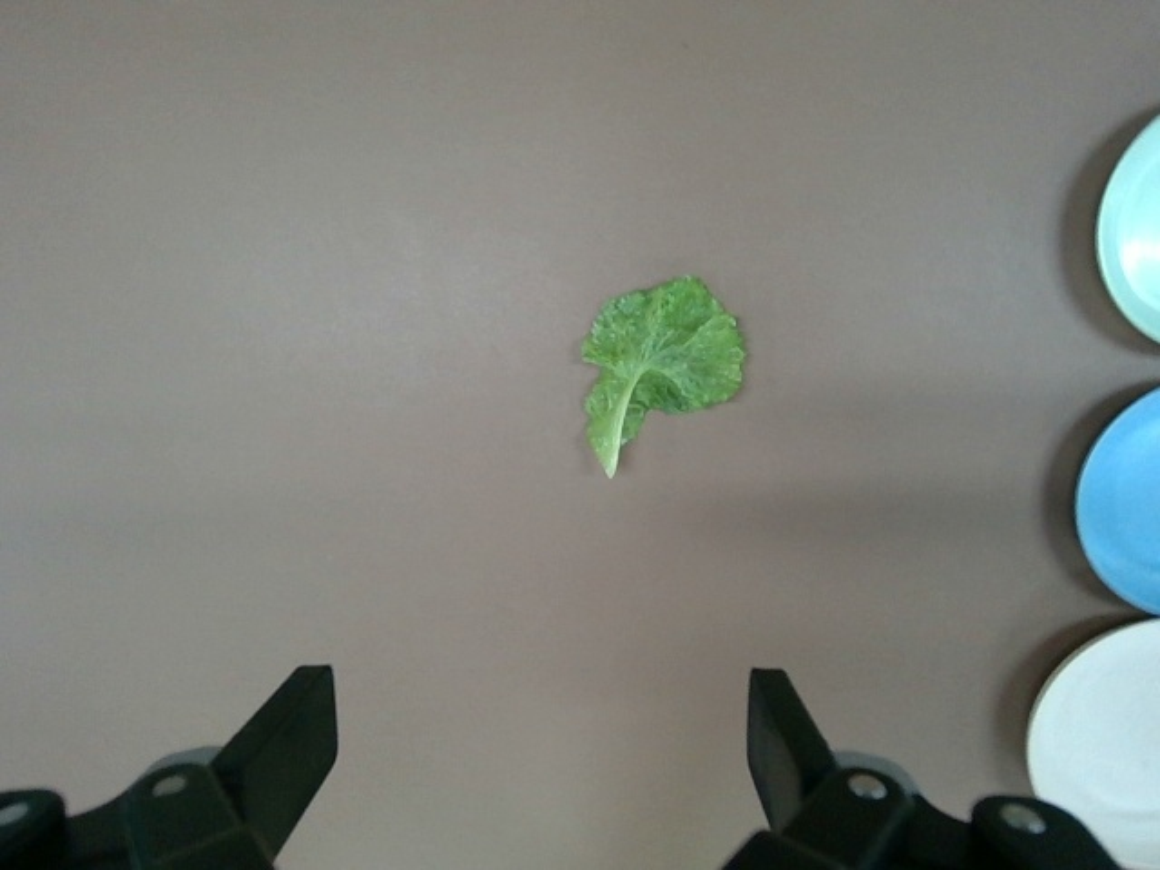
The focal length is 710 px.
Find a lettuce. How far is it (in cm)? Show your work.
Position in the image: (666, 345)
Endpoints: (586, 404), (725, 312)
Size in pixels = √((725 - 586)² + (404 - 312)²) = 167 px
Actual size ≈ 13.7 cm
Depth = focal length × actual size / size in pixels = 710 × 13.7 / 167 = 58.2 cm
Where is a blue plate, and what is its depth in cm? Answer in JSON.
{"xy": [1117, 493], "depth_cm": 57.1}
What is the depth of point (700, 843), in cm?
64.8
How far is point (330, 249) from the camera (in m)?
0.598
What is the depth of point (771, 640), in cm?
61.8
